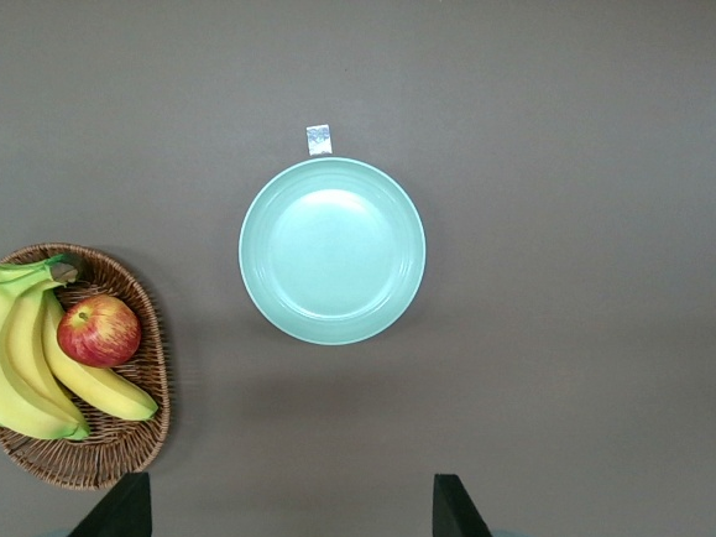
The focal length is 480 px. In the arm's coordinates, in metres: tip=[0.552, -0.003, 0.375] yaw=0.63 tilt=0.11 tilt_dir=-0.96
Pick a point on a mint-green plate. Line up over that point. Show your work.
Mint-green plate: at (333, 235)
Where the gripper would land: (315, 291)
Offset right in the image: about 0.020 m
Offset up in the image: about 0.061 m
Image right, in the arm's axes = (cos(yaw), sin(yaw)) = (cos(0.63), sin(0.63)) = (0.808, 0.589)
Image up, in the arm's axes = (-sin(yaw), cos(yaw)) = (-0.589, 0.808)
Move = offset right * image right + offset up * image up = 0.020 * (0.808, 0.589) + 0.061 * (-0.589, 0.808) = (-0.020, 0.061) m
Target = tip + move = (0.552, -0.003) + (-0.020, 0.061) = (0.532, 0.058) m
Distance to move = sqrt((-0.020)^2 + 0.061^2) = 0.064 m
Lined up before the move (within 0.02 m)? 0.064 >= 0.02, so no
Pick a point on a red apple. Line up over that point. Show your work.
Red apple: at (99, 333)
Where the gripper would land: (315, 291)
Offset right in the image: about -0.217 m
Offset up in the image: about -0.029 m
Image right, in the arm's axes = (cos(yaw), sin(yaw)) = (cos(0.63), sin(0.63)) = (0.808, 0.589)
Image up, in the arm's axes = (-sin(yaw), cos(yaw)) = (-0.589, 0.808)
Move = offset right * image right + offset up * image up = -0.217 * (0.808, 0.589) + (-0.029) * (-0.589, 0.808) = (-0.158, -0.151) m
Target = tip + move = (0.552, -0.003) + (-0.158, -0.151) = (0.394, -0.154) m
Distance to move = sqrt((-0.158)^2 + (-0.151)^2) = 0.219 m
Lined up before the move (within 0.02 m)? 0.219 >= 0.02, so no
